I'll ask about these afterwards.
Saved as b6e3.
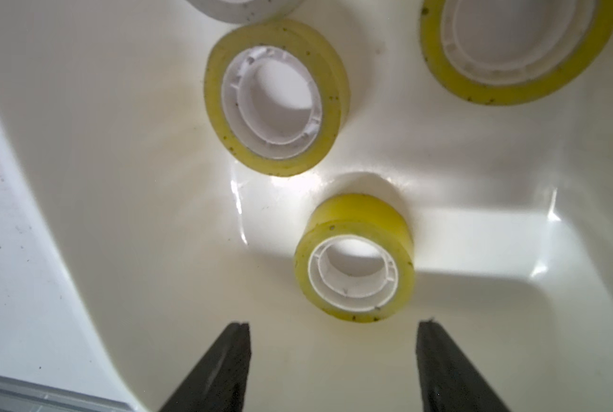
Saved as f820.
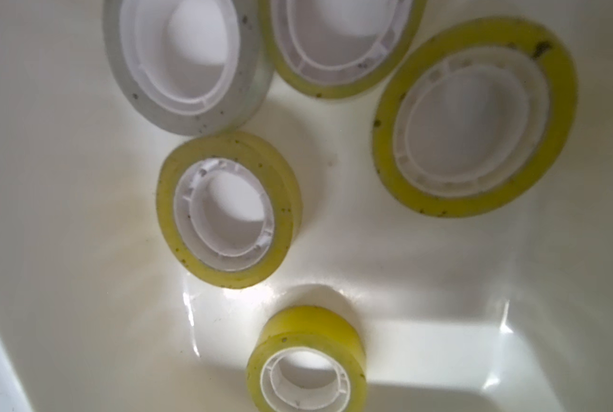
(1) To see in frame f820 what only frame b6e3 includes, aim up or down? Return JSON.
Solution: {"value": "down"}
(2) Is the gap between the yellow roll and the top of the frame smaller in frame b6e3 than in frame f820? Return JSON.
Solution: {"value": "yes"}
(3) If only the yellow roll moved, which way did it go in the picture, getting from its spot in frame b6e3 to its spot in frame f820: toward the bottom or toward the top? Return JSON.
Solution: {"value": "toward the bottom"}
